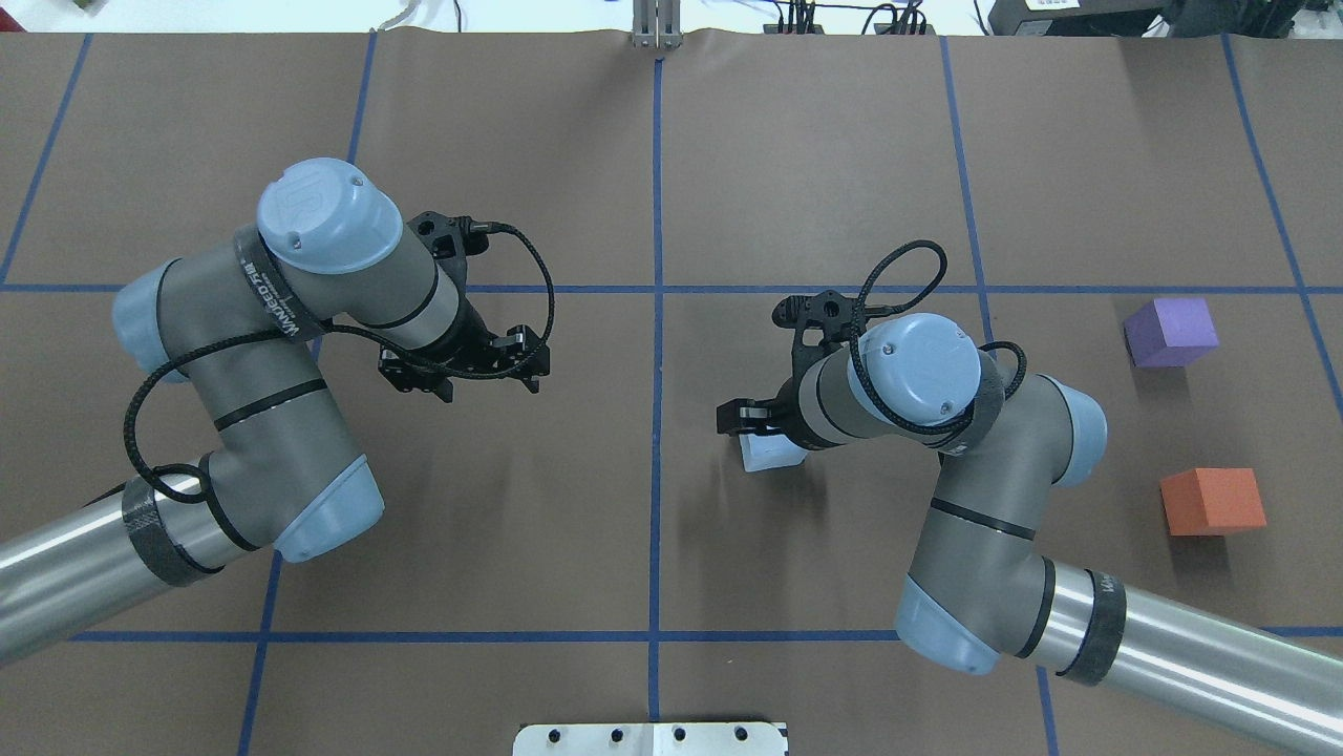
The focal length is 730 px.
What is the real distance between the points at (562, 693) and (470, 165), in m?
0.655
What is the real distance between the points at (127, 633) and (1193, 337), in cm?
117.8
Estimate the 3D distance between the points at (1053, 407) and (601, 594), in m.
0.473
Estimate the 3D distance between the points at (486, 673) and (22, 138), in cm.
92.7
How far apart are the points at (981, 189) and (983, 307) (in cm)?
16.9
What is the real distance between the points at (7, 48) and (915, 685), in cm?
141.7
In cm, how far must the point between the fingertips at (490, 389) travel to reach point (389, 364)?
11.5
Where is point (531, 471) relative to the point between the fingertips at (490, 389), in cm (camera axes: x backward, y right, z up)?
-6.3, 3.0, -9.3
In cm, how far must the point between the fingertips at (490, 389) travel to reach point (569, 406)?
11.8
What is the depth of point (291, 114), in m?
0.982
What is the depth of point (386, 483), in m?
0.812
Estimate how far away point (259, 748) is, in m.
0.711
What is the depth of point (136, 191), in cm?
93.6
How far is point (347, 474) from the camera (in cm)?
50.6
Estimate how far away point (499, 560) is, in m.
0.784
